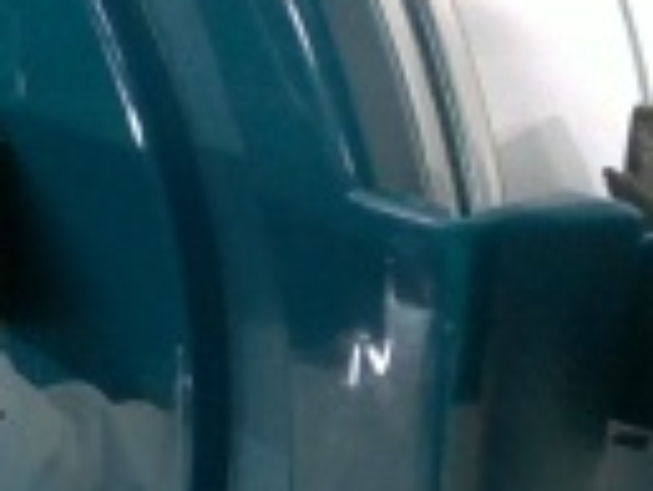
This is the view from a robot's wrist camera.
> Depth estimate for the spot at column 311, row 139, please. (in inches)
2.9
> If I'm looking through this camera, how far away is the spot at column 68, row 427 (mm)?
103
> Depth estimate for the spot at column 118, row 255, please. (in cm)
8.9
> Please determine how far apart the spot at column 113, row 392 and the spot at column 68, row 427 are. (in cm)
1.1
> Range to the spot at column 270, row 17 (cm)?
7.2
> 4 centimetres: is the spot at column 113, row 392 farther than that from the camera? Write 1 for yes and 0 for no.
1
